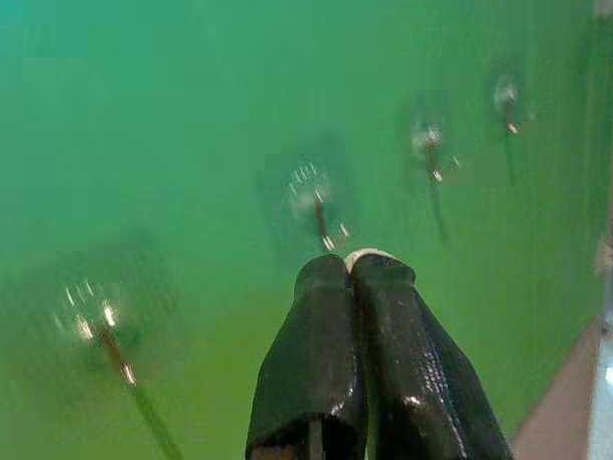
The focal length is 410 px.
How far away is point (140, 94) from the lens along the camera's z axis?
0.132 meters

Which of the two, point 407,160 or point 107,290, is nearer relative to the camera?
point 107,290

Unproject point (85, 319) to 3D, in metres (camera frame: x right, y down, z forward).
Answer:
(-0.071, 0.029, 0.132)

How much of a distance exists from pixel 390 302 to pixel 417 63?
6.93 inches

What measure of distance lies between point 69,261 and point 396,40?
0.171 meters

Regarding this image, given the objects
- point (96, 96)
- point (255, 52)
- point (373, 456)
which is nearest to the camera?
point (373, 456)

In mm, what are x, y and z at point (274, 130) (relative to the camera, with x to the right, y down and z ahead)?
(-13, -40, 165)

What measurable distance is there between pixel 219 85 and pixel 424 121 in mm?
121

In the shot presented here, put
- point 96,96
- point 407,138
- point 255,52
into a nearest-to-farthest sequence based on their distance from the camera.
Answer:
point 96,96 < point 255,52 < point 407,138

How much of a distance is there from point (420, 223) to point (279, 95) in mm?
115

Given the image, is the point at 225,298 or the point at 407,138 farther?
the point at 407,138

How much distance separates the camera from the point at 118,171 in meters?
0.131

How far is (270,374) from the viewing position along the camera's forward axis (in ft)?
0.214

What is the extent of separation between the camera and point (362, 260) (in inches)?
3.64

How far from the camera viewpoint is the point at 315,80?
0.571 ft

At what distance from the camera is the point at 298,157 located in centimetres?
17.5

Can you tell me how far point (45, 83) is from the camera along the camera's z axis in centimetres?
11.6

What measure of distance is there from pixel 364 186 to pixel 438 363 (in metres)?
0.147

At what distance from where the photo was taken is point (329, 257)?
0.096 metres

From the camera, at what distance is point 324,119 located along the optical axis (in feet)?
0.592

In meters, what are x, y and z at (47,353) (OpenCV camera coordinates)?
(-0.080, 0.038, 0.128)

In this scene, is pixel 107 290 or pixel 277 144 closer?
pixel 107 290
